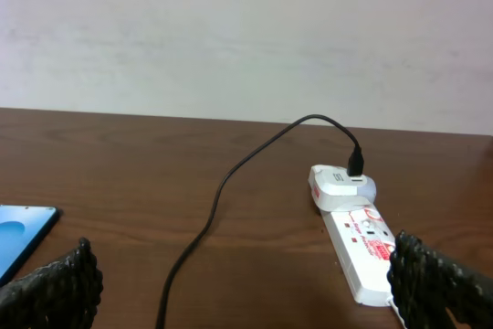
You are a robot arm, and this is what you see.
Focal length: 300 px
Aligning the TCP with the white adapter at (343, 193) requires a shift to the right.
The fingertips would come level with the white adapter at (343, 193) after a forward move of 8.5 inches.
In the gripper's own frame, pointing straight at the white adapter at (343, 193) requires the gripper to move down.
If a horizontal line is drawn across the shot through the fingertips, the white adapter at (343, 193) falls above it.
